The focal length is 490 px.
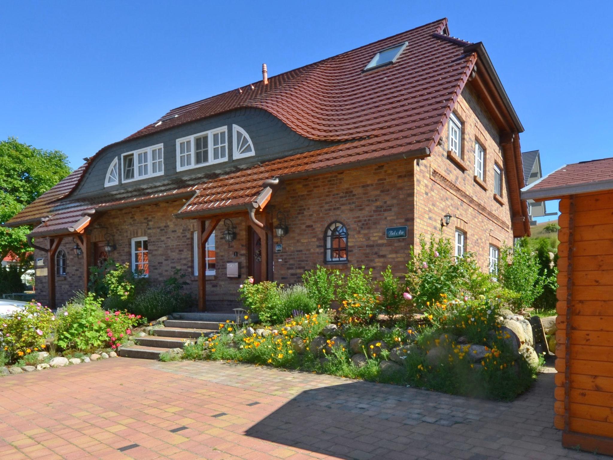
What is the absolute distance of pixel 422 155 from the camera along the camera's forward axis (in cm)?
877

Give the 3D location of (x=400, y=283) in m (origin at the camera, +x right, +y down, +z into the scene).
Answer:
(1.67, 0.96, 8.75)

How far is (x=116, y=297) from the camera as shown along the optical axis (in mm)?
12852

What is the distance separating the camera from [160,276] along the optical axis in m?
14.0

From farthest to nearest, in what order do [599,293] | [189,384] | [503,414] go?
[189,384] > [503,414] > [599,293]

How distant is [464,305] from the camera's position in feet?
24.3

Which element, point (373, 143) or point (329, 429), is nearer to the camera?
point (329, 429)

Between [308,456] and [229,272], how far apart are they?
8.43m

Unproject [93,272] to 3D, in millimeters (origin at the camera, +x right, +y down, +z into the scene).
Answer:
(-6416, 1283, 14727)

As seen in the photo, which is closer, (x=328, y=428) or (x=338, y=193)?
(x=328, y=428)

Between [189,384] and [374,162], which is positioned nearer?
[189,384]

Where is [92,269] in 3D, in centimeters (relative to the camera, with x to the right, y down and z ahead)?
(-637, 118, 1455)

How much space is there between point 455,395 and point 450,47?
29.8 feet

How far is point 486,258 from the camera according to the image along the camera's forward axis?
46.6 ft

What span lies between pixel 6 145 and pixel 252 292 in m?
23.6

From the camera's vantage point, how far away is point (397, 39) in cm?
1438

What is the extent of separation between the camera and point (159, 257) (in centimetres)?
1414

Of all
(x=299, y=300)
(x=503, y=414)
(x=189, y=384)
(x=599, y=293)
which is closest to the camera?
(x=599, y=293)

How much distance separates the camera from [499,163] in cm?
1603

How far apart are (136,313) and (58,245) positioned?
5.92 meters

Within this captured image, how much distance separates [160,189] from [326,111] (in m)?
5.54

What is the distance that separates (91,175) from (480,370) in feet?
49.1

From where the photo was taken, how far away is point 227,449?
4.38 m
